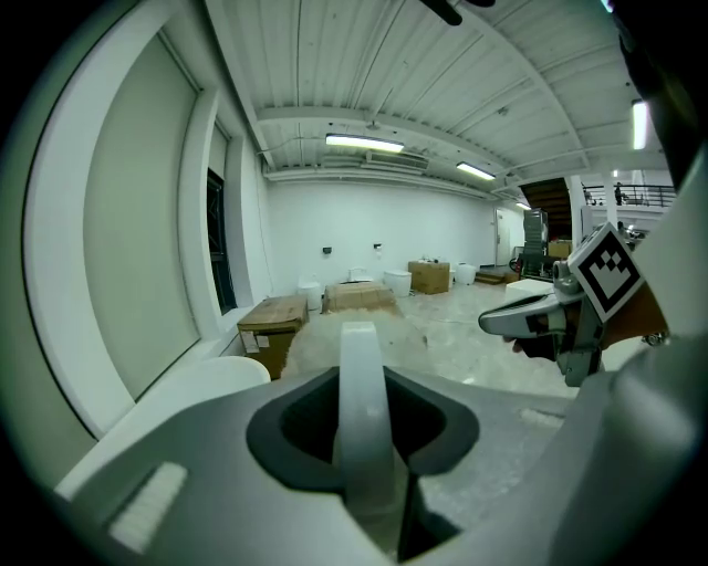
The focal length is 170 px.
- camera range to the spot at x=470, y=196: 12.4 feet
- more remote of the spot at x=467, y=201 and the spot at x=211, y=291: the spot at x=467, y=201
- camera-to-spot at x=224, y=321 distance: 4.4 feet
